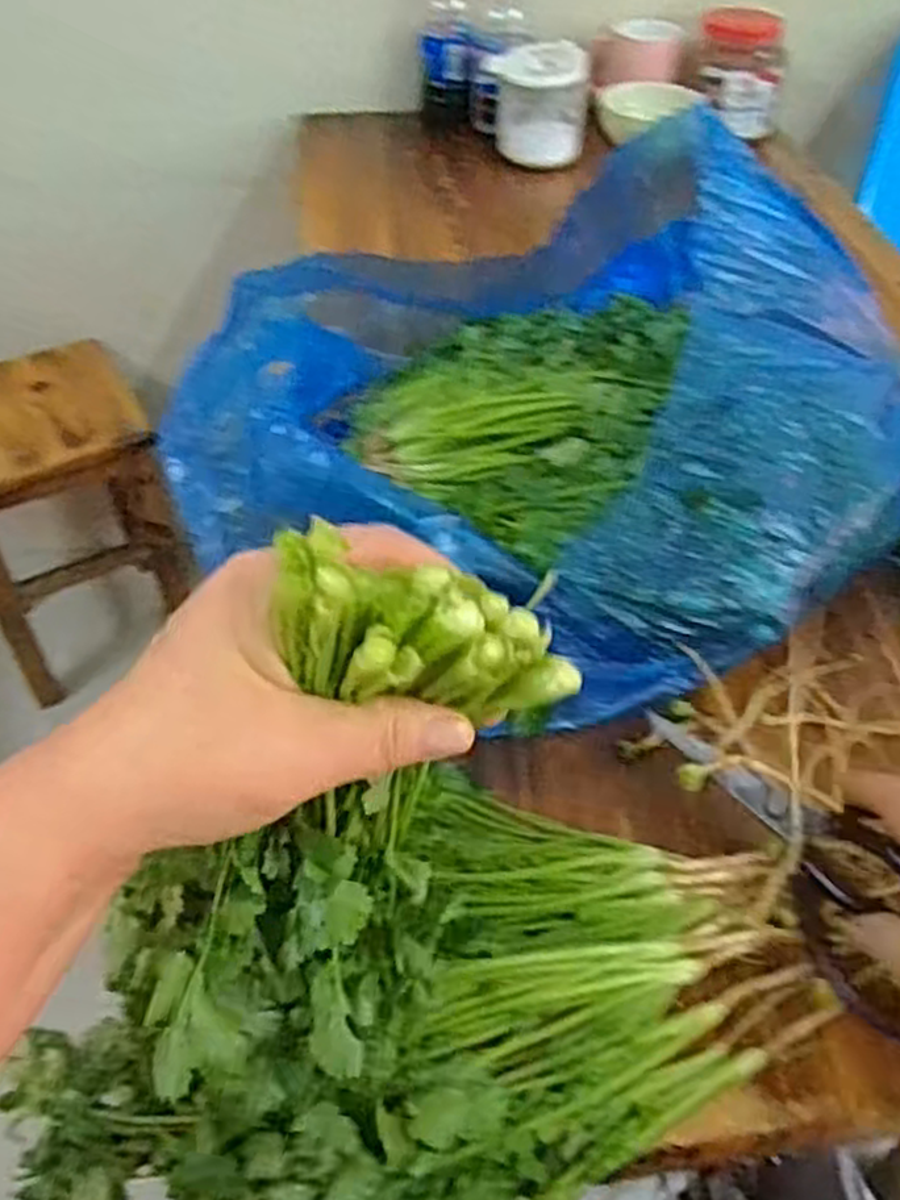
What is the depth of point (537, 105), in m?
1.008
